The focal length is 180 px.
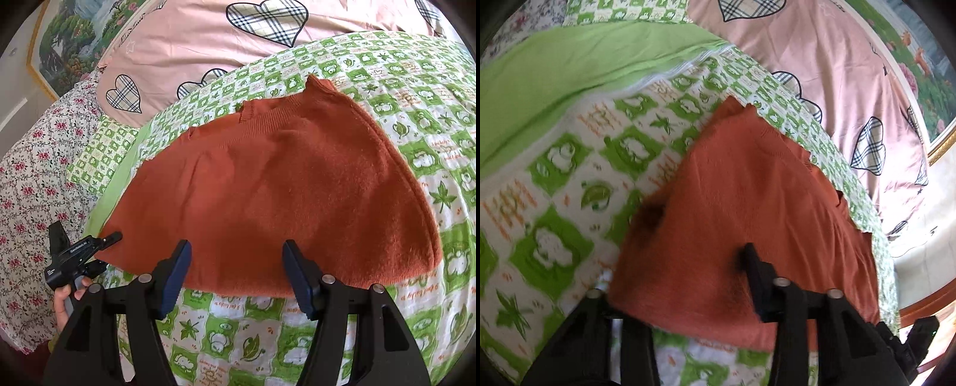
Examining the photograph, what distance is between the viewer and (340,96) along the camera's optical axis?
0.169 meters

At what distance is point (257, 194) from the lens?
7.08 inches

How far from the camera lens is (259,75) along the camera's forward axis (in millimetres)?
367

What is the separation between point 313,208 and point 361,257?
0.057 m

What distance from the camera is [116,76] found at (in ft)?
1.579

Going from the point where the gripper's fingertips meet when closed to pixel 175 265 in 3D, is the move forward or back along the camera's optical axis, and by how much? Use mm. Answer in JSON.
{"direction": "back", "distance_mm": 42}

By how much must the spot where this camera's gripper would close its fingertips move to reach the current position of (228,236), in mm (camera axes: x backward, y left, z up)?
(-40, 8, -2)

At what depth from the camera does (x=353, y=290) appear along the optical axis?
0.066m

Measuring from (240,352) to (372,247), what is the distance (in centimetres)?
13.5

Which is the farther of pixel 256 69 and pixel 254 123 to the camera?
pixel 256 69

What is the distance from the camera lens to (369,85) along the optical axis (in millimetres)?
179

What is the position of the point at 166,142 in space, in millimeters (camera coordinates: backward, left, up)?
(-459, 188, 148)

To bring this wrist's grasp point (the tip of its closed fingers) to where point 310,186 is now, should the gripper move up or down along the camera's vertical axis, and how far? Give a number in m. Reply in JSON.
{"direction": "up", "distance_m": 0.044}

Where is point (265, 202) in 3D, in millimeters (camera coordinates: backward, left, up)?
(-170, -27, -6)

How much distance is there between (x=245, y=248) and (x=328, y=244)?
0.070 m

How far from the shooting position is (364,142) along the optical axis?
0.134 meters

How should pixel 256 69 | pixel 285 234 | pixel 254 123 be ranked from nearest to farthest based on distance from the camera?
pixel 285 234, pixel 254 123, pixel 256 69

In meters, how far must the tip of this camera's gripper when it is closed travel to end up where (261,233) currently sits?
0.033

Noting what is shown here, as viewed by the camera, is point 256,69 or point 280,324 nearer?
point 280,324

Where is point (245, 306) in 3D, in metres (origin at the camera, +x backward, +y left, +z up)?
(-0.140, -0.008, -0.098)

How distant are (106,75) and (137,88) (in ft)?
0.669

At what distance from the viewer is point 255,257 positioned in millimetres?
145

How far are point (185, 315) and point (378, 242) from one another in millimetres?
195

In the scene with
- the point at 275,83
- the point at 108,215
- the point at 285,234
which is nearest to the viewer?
the point at 285,234

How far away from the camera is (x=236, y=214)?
17.9 cm

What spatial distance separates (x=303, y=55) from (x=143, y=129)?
65.1cm
